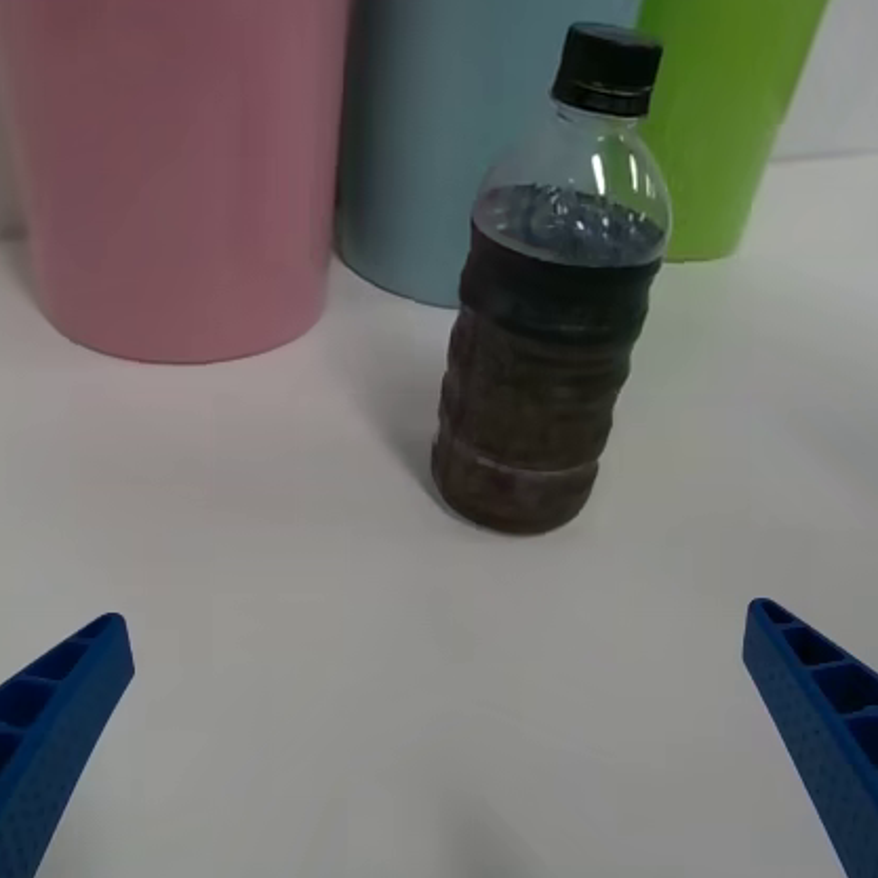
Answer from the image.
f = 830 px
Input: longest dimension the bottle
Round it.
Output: About 0.18 metres
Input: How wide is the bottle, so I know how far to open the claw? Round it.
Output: About 0.06 metres
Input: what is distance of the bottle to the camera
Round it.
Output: About 0.27 metres
